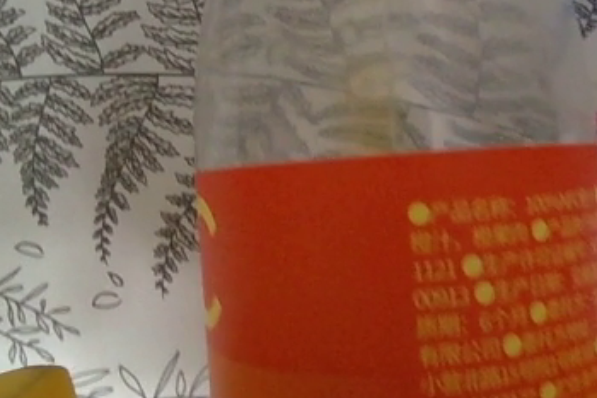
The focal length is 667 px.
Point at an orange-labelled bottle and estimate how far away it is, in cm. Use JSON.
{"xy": [400, 306], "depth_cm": 7.0}
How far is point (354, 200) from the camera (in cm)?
7.2
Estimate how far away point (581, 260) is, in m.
0.08
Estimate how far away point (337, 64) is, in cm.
8.2
